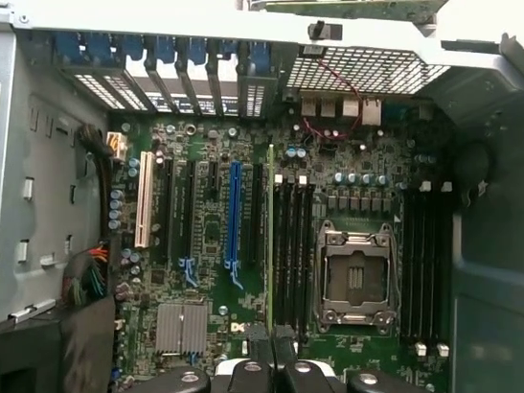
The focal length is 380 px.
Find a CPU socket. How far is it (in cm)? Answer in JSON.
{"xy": [353, 283], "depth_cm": 34.9}
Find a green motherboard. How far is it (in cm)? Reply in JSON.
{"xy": [244, 192], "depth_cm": 35.5}
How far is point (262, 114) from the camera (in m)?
0.340
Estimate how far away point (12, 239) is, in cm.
21.8
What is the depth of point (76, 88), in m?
0.285
